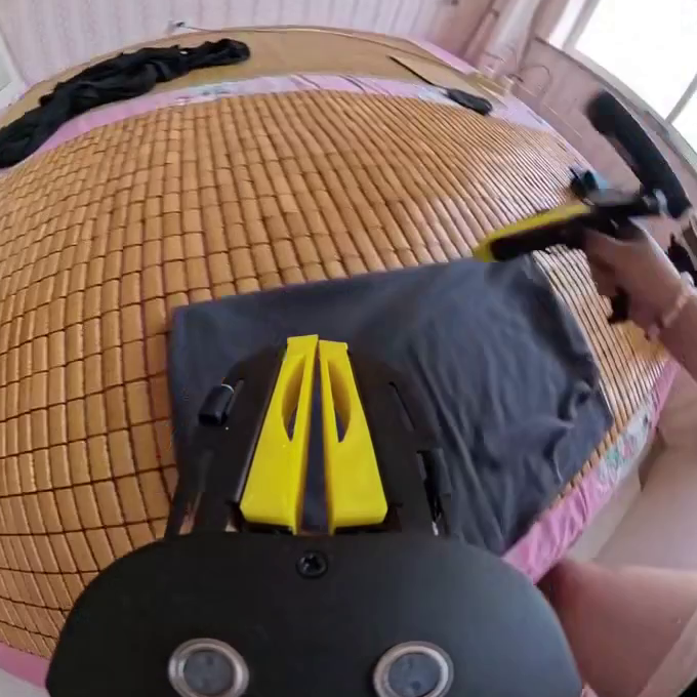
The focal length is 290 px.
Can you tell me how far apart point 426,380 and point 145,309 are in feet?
0.982

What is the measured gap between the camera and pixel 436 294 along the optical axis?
33.4 centimetres

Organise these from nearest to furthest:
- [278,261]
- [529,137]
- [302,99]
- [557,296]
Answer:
[278,261], [557,296], [302,99], [529,137]

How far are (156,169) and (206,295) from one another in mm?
261

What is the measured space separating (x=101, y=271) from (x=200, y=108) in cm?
43.6

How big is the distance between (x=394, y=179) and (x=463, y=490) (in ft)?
1.429

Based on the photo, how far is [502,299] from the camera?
1.171ft

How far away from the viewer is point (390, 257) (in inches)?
13.55

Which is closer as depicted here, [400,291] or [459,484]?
[459,484]

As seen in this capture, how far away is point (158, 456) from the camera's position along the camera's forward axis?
203 mm

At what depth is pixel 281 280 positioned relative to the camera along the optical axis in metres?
0.299

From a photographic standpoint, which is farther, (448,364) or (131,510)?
(448,364)

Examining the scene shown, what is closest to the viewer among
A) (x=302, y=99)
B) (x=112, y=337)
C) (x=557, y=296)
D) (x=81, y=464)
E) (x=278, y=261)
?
(x=81, y=464)

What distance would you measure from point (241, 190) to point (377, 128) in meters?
0.336

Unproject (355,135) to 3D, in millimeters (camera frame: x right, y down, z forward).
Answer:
(20, -387, 440)

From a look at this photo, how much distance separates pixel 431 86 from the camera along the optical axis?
26.98 inches

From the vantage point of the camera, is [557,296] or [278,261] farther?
[557,296]

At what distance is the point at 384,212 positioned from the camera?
0.374 m

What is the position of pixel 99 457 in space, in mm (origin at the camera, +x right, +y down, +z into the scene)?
(-220, 102, 187)

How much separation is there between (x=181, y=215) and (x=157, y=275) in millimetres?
96

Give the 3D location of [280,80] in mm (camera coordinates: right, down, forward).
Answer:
(-156, -673, 515)

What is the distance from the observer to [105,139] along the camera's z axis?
33.0cm

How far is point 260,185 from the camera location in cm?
34.4
